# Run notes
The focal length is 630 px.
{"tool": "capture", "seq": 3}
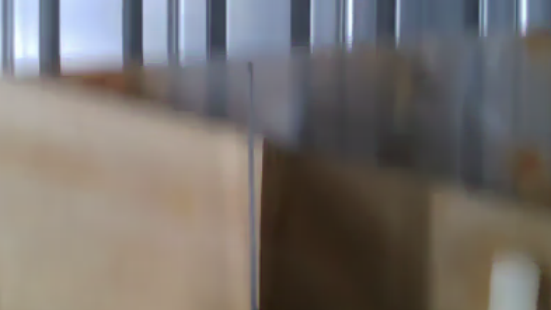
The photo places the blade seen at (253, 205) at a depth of twenty-eight centimetres.
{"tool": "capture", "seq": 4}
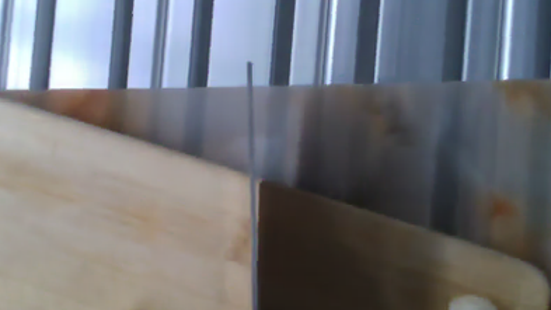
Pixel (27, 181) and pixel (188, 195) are eight centimetres apart.
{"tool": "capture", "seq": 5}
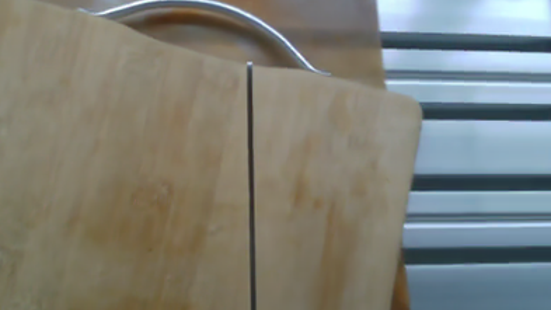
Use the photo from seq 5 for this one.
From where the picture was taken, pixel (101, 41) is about thirty-one centimetres away.
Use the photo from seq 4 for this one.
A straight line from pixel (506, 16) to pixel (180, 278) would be nineteen centimetres long.
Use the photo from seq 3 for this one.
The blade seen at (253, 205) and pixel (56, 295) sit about ten centimetres from each other.
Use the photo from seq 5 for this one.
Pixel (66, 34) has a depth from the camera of thirty-one centimetres.
